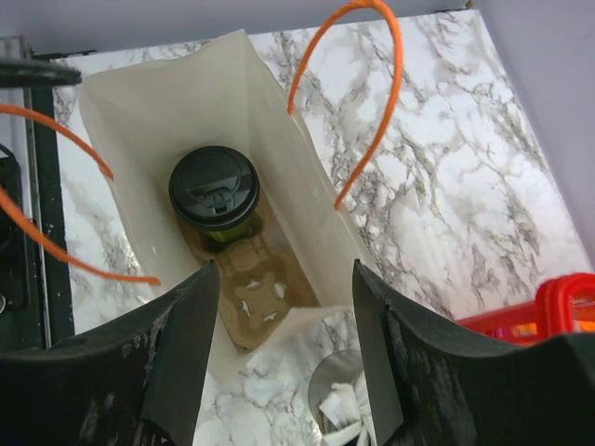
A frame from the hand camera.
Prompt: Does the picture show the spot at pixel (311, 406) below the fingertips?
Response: yes

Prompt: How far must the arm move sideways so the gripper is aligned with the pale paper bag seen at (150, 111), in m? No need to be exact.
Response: left 0.11m

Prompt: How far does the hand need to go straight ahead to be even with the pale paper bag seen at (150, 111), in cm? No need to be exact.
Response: 17cm

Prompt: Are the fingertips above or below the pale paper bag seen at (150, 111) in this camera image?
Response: below

